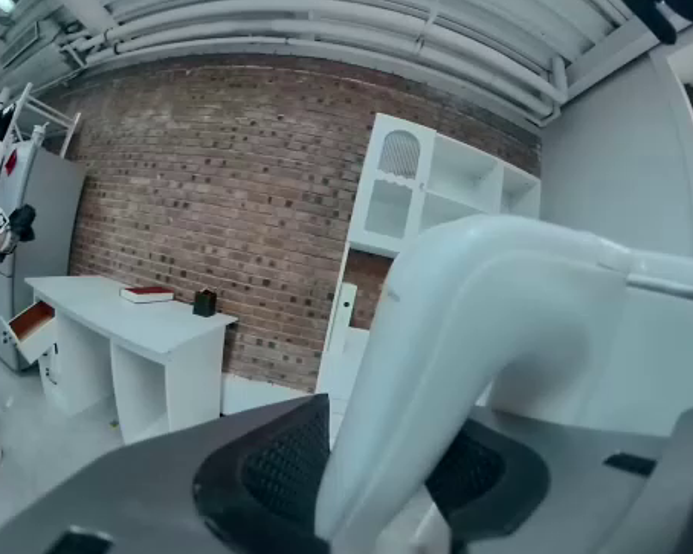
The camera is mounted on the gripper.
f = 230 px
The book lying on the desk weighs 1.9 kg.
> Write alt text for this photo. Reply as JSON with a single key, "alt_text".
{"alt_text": "Wide-angle view from a gripper holding a curved white object, with a white desk, a white cabinet and a brick wall behind it."}
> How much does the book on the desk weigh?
The book on the desk weighs 1.9 kg.
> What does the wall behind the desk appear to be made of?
Brown brick
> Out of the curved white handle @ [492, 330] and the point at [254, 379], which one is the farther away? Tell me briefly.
That would be the point at [254, 379].
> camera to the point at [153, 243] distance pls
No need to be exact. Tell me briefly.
Approximately 1.3 meters.
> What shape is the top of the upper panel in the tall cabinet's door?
The top of the panel is rounded into an arch.
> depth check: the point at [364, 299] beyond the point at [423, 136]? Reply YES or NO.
YES.
